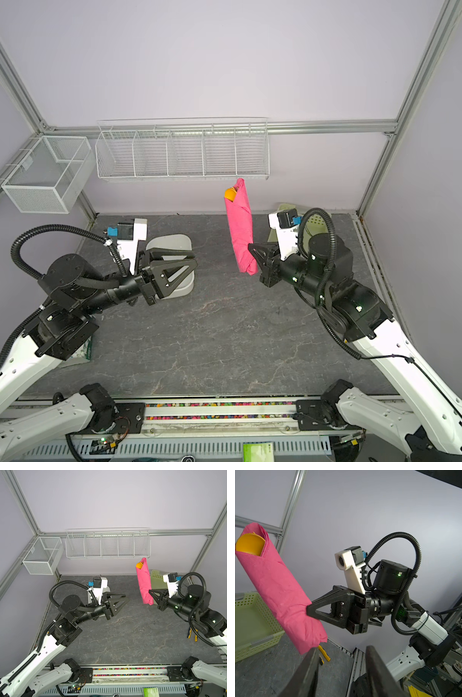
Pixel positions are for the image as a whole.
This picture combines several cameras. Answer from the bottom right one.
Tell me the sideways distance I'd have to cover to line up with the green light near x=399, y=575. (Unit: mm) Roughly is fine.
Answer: 123 mm right
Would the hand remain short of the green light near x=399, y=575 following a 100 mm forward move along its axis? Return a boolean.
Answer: true
